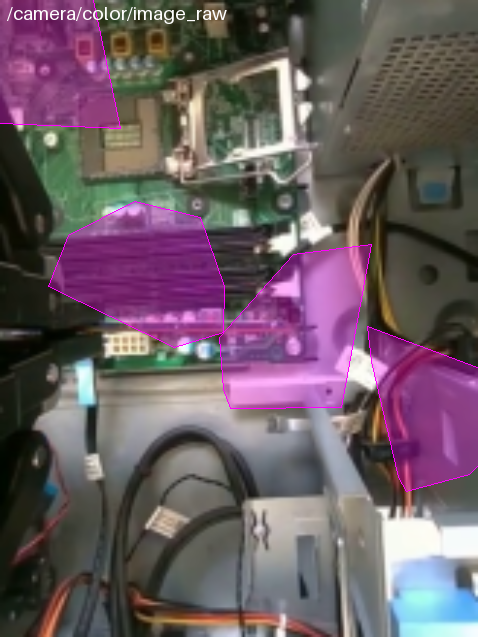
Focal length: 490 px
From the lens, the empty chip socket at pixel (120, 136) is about 0.240 meters away.
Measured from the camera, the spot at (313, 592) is 0.202 meters away.
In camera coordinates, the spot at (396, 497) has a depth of 0.227 meters.
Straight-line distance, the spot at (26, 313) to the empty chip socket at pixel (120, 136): 0.170 meters.
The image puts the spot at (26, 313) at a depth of 0.098 meters.
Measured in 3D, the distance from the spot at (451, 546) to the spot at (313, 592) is 0.130 meters.
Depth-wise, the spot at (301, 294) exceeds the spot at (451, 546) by 0.147 meters.
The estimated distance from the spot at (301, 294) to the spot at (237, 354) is 0.043 meters.
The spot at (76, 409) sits 0.264 meters from the camera.
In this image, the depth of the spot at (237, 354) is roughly 0.243 meters.
